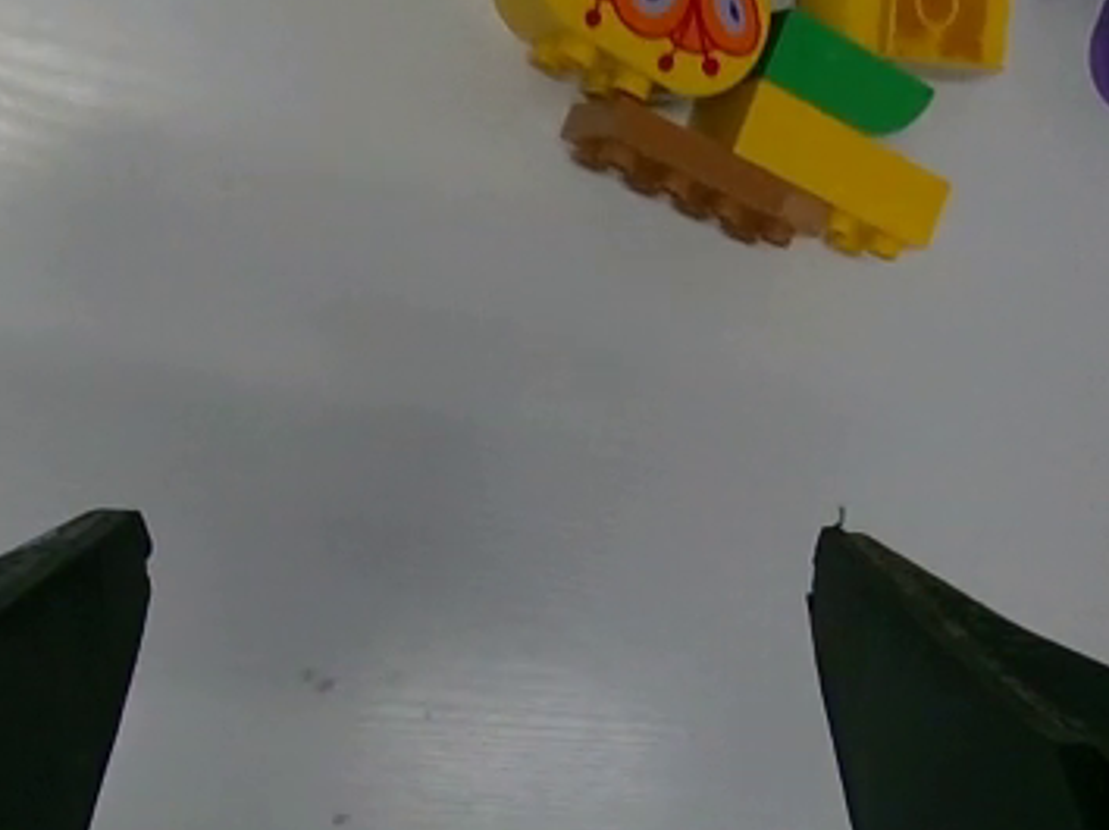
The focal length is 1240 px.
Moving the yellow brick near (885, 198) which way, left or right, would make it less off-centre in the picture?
left
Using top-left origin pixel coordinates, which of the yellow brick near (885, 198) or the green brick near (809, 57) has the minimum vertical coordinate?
the green brick
